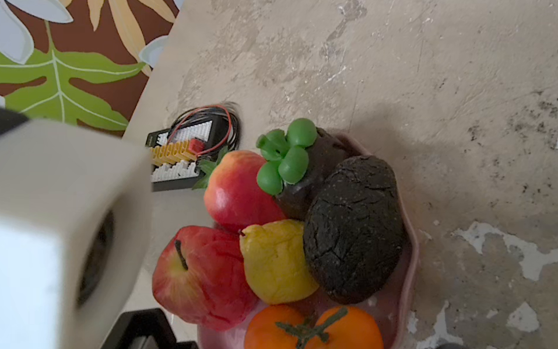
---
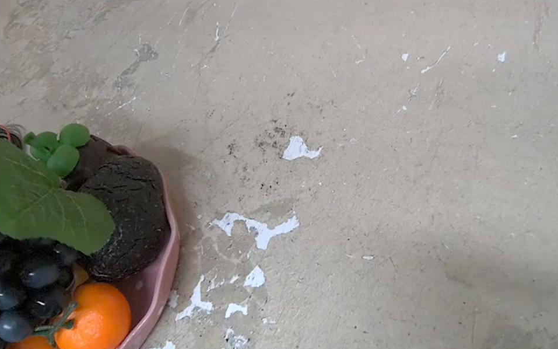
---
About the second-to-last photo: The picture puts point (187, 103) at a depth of 512 millimetres.
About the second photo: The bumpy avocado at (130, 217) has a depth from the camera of 260 millimetres.
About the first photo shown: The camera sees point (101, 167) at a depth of 68 millimetres.
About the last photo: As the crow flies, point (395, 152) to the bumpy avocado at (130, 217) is 181 millimetres.
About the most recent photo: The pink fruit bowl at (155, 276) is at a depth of 284 millimetres.
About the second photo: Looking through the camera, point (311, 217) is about 273 millimetres away.
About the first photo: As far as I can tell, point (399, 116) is 285 millimetres from the camera.
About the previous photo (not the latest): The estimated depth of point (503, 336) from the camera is 190 millimetres.
